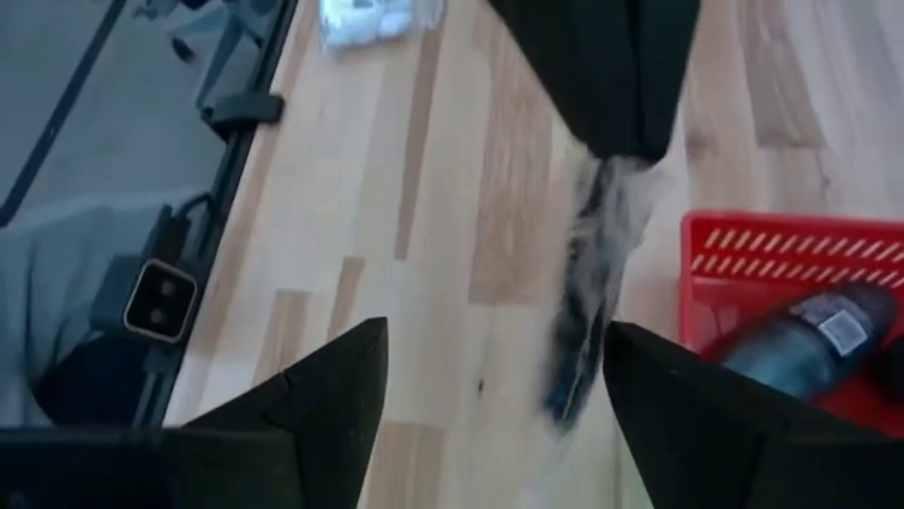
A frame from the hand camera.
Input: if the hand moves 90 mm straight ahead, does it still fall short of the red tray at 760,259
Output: yes
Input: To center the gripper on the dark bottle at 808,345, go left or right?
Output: right
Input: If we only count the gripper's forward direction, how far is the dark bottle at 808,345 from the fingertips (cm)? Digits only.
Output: 8.5
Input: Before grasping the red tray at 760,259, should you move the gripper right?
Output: yes
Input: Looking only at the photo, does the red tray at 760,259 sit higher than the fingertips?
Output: yes
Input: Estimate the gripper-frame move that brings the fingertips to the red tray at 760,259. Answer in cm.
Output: 15.3 to the right / 3.0 down / 13.0 forward
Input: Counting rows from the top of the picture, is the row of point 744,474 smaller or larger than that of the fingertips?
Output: larger
